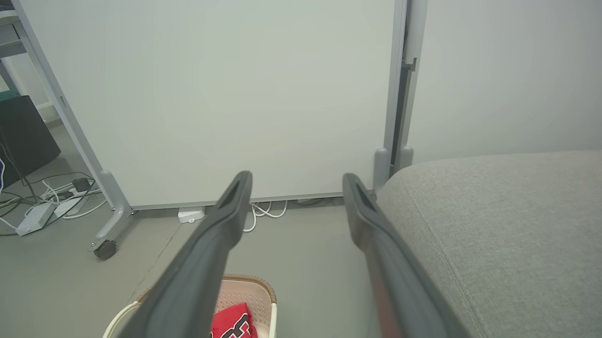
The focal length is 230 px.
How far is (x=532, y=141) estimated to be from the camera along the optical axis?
0.70 metres

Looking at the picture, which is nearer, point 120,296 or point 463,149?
point 120,296

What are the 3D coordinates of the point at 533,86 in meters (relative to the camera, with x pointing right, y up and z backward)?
(0.660, 0.228, -0.609)

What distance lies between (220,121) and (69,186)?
1.10 m

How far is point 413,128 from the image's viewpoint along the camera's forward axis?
69.7 centimetres

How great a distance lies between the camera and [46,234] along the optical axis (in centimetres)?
88.9

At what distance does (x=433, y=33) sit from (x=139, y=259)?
108.7 cm

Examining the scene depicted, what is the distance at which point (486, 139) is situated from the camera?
703mm

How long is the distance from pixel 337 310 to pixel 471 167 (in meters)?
0.43

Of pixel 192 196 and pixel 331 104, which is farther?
pixel 192 196

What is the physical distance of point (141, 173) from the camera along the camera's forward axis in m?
0.79

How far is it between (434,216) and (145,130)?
0.80 metres

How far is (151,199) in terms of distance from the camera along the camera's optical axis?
2.789ft

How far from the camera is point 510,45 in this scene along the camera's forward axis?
1.839 ft

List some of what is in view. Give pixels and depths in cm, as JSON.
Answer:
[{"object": "basket", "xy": [247, 286], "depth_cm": 47.6}, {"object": "clothing", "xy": [233, 324], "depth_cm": 46.7}, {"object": "seat", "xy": [507, 226], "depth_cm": 26.4}]

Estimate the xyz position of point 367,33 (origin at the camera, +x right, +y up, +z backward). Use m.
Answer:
(0.171, 0.336, -0.567)

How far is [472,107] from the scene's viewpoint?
2.140 ft

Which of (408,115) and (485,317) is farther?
(408,115)
